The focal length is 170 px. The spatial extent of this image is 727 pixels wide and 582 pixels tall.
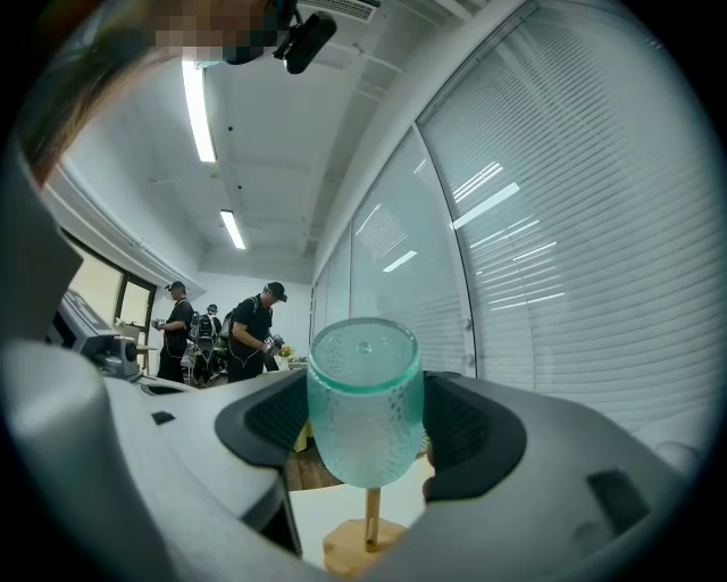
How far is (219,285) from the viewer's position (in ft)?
11.654

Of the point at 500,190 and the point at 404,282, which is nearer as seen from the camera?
the point at 500,190

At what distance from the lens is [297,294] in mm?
4241

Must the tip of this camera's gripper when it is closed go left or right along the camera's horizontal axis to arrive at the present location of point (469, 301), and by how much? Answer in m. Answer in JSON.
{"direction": "right", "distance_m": 0.330}

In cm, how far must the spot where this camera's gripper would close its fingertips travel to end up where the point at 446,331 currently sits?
54.7

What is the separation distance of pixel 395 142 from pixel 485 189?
88.5 cm

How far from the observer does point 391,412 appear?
0.067m

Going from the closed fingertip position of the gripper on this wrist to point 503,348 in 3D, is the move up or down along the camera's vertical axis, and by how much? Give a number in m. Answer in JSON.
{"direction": "down", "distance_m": 0.115}

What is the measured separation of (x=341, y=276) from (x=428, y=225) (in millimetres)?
1291

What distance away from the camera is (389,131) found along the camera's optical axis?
1102 millimetres

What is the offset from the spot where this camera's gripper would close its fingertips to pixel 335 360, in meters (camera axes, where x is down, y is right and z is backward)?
(-0.019, -0.007, 0.033)

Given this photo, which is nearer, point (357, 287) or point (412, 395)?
point (412, 395)

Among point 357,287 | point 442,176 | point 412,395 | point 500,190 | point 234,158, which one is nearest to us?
point 412,395

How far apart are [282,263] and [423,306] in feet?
14.500

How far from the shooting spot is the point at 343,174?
2.368m

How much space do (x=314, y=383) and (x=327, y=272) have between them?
2681 mm

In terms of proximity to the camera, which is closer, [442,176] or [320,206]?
[442,176]

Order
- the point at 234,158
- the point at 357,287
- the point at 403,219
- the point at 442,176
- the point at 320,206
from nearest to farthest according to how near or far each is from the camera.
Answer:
the point at 442,176, the point at 403,219, the point at 357,287, the point at 234,158, the point at 320,206

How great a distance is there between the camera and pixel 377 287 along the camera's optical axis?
3.525 feet

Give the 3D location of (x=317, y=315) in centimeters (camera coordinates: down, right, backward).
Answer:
(54.5, -92.8, -319.5)

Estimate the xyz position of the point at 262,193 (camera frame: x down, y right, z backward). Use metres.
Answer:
(-1.646, -1.817, -2.547)

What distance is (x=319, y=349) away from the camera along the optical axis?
0.080m

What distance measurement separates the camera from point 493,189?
0.432 meters

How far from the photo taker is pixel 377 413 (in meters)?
0.065

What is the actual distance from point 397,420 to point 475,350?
19.80 inches

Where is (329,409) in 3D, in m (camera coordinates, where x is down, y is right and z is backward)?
(0.055, -0.016, -0.067)

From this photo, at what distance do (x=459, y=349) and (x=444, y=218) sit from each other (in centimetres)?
48.1
